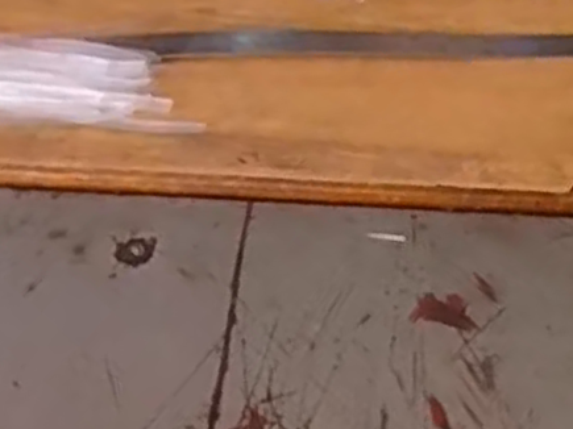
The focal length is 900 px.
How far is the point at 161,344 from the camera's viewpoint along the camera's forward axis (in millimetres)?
442

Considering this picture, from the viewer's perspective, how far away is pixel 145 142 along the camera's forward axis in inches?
20.90

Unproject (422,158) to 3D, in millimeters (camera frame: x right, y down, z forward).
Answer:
(79, -33, 519)

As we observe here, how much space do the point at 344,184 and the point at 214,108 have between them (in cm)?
9.8

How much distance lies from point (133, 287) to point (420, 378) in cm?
15.6

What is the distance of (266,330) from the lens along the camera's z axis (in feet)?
1.47

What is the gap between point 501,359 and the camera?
43.2 centimetres

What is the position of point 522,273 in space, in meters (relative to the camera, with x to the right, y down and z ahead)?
(0.125, 0.031, 0.473)

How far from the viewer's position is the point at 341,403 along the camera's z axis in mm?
417

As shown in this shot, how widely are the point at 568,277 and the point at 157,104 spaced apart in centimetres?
26.0

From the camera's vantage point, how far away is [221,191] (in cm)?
51.5

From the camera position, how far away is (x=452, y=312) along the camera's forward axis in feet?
1.49

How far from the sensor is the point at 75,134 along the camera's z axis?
0.54 m

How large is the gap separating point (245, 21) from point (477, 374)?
0.31 metres

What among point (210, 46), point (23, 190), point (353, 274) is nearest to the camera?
point (353, 274)

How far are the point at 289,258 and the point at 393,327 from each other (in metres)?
0.07

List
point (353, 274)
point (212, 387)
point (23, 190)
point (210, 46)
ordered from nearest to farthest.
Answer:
point (212, 387)
point (353, 274)
point (23, 190)
point (210, 46)

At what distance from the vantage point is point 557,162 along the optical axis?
1.682ft

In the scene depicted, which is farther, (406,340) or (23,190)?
(23,190)

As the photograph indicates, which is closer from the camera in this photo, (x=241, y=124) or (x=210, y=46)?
(x=241, y=124)

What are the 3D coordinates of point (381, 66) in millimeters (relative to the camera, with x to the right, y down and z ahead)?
(62, -97, 584)

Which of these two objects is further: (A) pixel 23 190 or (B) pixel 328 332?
(A) pixel 23 190

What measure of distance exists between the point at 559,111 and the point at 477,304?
156 millimetres
